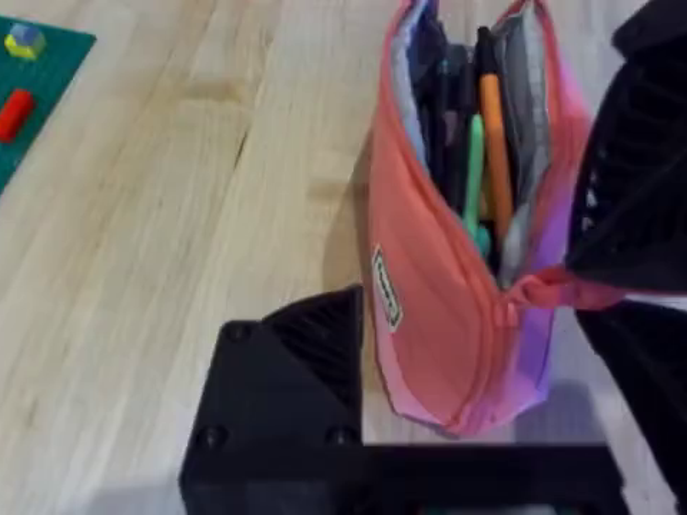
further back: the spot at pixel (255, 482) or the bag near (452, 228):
bag near (452, 228)
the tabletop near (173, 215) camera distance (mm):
291
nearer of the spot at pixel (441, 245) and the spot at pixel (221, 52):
spot at pixel (441, 245)
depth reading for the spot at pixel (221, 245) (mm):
285
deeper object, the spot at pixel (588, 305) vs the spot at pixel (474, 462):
spot at pixel (588, 305)
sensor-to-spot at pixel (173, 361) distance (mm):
254
